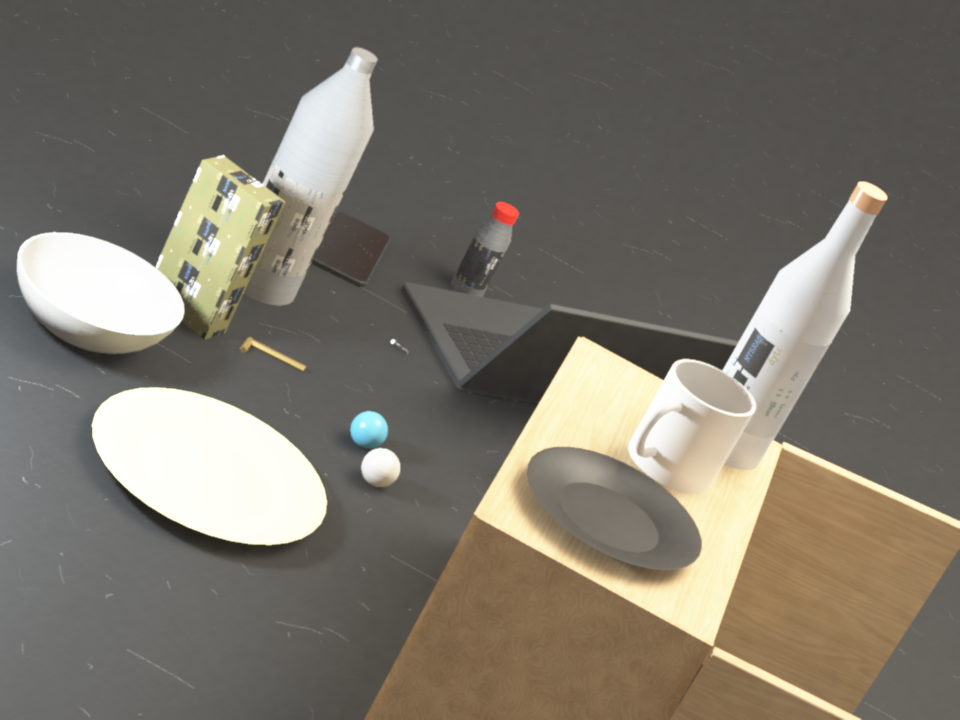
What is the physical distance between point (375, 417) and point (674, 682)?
0.647 metres

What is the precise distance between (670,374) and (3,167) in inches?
37.22

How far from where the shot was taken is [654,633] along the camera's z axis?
2.166 m

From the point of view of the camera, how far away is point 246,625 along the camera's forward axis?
7.784 ft

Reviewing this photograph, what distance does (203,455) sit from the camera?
2580mm

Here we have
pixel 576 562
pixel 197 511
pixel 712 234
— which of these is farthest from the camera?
pixel 712 234

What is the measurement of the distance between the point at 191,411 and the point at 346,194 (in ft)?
2.284

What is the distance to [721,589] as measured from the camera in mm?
2246

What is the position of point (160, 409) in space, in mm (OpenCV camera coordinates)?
(-327, 51, 2603)

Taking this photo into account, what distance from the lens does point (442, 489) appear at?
8.983ft

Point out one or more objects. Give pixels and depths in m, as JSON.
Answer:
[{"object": "phone", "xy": [350, 249], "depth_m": 3.109}, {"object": "mug", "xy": [691, 426], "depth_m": 2.335}]

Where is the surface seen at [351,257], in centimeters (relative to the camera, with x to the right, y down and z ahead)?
(-15.6, -12.5, 309.2)

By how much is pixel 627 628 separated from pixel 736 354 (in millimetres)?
371

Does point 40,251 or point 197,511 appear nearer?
point 197,511

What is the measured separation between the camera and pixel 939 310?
150.30 inches

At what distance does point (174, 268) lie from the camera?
9.142 ft

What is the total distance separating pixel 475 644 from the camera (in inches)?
87.15

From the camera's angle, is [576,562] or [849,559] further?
[849,559]
